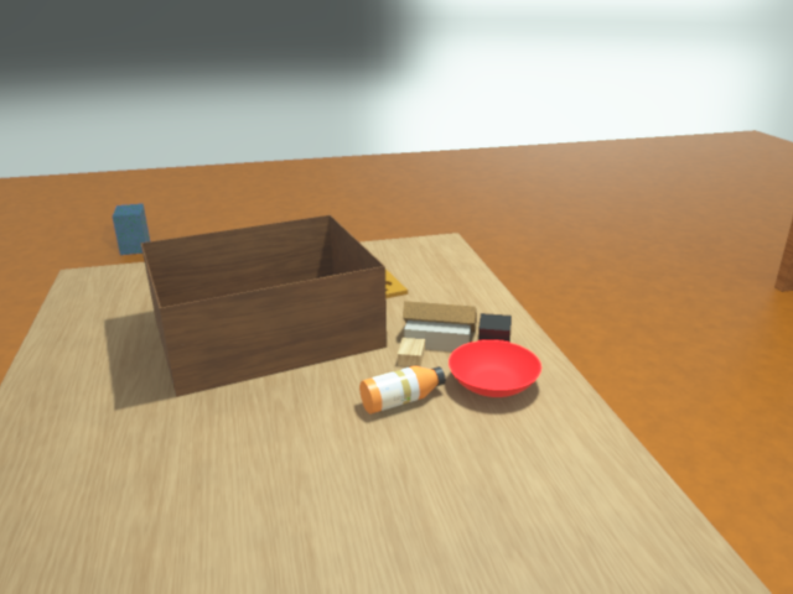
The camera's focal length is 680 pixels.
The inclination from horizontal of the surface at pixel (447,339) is 89°.
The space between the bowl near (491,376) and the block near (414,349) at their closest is 5.5 cm.
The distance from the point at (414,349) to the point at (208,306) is 34.2 cm.
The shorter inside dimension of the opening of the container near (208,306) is 27.9 cm.
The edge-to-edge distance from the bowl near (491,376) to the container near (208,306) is 13.6 cm.
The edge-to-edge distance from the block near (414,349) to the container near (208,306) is 2.8 cm.
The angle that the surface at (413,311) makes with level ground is 50°.
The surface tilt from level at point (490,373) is 3°.
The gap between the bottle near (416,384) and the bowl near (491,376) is 1.1 cm.
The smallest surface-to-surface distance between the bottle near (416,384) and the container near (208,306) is 13.1 cm.
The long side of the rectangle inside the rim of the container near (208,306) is 35.4 cm.
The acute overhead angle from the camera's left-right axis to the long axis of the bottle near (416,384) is 26°.
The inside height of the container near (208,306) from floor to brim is 15.5 cm.
